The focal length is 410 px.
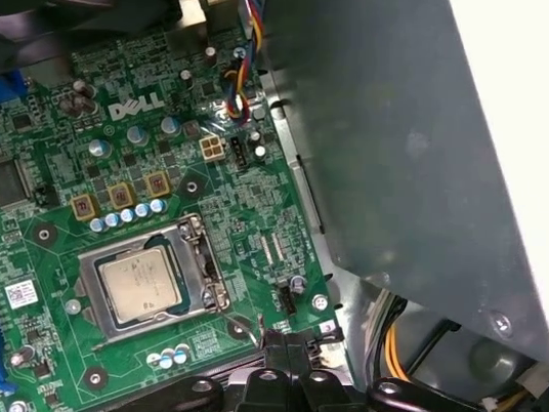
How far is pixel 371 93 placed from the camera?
4.35 inches

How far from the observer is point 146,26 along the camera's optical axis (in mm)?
148

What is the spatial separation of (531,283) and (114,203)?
0.562ft

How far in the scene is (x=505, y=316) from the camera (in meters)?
0.082

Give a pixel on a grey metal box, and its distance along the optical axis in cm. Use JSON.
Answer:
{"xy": [400, 121], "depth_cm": 9.9}

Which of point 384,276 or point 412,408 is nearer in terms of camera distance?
point 412,408

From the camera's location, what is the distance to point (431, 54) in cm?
7.9

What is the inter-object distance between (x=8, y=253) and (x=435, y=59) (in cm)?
20.3

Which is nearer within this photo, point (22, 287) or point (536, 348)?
point (536, 348)

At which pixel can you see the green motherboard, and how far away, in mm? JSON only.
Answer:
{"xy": [42, 171], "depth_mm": 195}

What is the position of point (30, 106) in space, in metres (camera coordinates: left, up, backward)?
(0.119, 0.049, -0.195)

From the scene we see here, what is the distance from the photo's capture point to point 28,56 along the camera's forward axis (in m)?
0.147

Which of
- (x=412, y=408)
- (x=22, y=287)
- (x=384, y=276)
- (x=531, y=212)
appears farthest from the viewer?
(x=22, y=287)

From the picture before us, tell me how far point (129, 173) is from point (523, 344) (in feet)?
0.579

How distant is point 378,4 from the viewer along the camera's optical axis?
0.303 ft

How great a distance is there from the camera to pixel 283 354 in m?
0.141

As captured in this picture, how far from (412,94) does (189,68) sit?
143 mm

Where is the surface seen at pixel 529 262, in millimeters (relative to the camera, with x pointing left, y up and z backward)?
(-44, -10, -71)

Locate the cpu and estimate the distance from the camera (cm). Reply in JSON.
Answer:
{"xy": [141, 284], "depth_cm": 19.4}

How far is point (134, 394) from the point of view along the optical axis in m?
0.197
